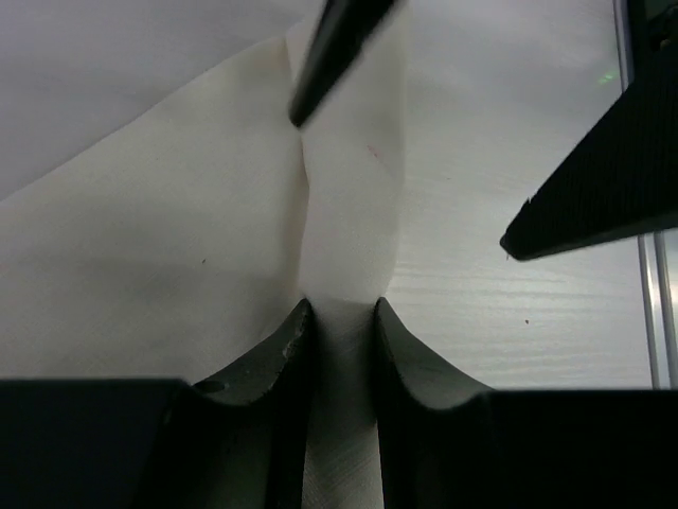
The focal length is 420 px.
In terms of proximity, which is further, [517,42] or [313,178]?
[517,42]

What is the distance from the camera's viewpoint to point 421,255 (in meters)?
0.180

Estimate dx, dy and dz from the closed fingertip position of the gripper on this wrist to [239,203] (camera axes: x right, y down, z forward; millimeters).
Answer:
(-37, -38, 3)

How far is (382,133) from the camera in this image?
0.171 m

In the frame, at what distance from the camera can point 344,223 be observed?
0.155m

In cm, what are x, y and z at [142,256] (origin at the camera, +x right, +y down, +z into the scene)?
(-6.7, 0.0, 13.7)

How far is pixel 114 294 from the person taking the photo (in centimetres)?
13.1

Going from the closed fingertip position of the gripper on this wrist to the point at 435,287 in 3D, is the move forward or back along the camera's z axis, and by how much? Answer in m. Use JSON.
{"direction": "forward", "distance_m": 0.031}

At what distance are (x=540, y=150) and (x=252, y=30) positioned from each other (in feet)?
0.515

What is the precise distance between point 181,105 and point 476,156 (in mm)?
135

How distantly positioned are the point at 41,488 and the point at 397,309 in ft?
0.485

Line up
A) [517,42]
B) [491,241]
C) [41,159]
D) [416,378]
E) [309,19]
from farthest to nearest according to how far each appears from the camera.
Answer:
[517,42] > [491,241] > [309,19] > [41,159] > [416,378]

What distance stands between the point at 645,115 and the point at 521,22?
0.169 meters

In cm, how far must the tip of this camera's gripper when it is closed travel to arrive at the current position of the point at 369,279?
1.5

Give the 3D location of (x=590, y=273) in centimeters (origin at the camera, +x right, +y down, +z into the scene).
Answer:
(13.2, 0.9, 22.2)

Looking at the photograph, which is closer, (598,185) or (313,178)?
(598,185)

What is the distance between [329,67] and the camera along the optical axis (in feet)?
0.264

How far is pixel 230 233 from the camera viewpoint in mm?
149

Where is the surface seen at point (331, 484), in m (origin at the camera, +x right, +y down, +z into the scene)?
(-0.004, 0.073, 0.132)

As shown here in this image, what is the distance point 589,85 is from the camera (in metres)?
0.249

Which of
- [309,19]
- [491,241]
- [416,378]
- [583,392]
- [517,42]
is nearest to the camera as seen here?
[583,392]

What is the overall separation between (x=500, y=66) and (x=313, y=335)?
0.181m

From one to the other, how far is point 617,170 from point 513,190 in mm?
110

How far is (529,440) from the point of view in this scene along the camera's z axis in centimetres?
3.2

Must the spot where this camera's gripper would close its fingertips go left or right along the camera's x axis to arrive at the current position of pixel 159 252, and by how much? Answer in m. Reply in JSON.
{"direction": "left", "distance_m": 0.061}

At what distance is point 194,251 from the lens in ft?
0.470
